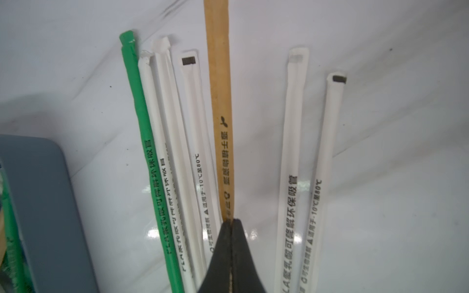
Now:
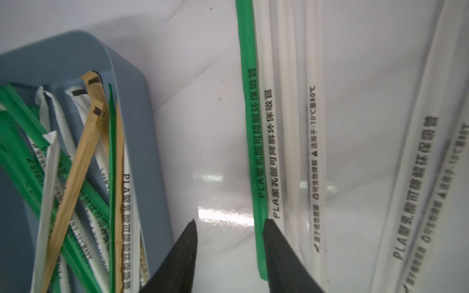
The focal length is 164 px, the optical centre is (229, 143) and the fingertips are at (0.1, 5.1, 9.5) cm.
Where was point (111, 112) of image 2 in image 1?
[6, 198]
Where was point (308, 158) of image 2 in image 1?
[201, 216]
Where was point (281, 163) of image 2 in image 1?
[180, 222]
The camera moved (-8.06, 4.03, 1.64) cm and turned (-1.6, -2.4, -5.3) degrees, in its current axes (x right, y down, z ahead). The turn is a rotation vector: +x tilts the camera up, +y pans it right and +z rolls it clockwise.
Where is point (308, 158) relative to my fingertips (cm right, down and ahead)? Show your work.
In image 1: (201, 216)
Lens distortion: small
With the camera's turn undone = (201, 216) rotated by (1.6, 2.4, 5.3) degrees = (202, 208)
Disparity in x = 202 - 308 = -106 px
Pixels from centre = 202 - 229 = -27 px
Depth = (focal length × move right - pixels from centre × move ahead) / disparity = (164 × (-8.06) - (-27) × 1.64) / (-106) = (-1321.84 - (-44.28)) / (-106) = -1277.56 / (-106) = 12.1 cm
Right of the camera = (x - centre x) × depth / focal length = (308 - 229) × 12.1 / 164 = 5.8 cm
Down from the camera = (y - centre y) × depth / focal length = (158 - 143) × 12.1 / 164 = 1.1 cm
Offset = (right, down, depth) - fingertips = (5.8, 1.1, 12.1) - (0.1, 5.1, 9.5) = (5.7, -4.0, 2.6) cm
Between the fingers? no
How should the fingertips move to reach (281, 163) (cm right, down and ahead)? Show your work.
In image 1: (180, 222)
Lens distortion: small
With the camera's turn undone = (180, 222) rotated by (1.6, 2.4, 5.3) degrees = (181, 211)
Disparity in x = 181 - 281 = -100 px
Pixels from centre = 181 - 229 = -48 px
Depth = (focal length × move right - pixels from centre × move ahead) / disparity = (164 × (-8.06) - (-48) × 1.64) / (-100) = (-1321.84 - (-78.72)) / (-100) = -1243.12 / (-100) = 12.4 cm
Right of the camera = (x - centre x) × depth / focal length = (281 - 229) × 12.4 / 164 = 3.9 cm
Down from the camera = (y - centre y) × depth / focal length = (163 - 143) × 12.4 / 164 = 1.5 cm
Offset = (right, down, depth) - fingertips = (3.9, 1.5, 12.4) - (0.1, 5.1, 9.5) = (3.8, -3.6, 2.9) cm
Between the fingers? no
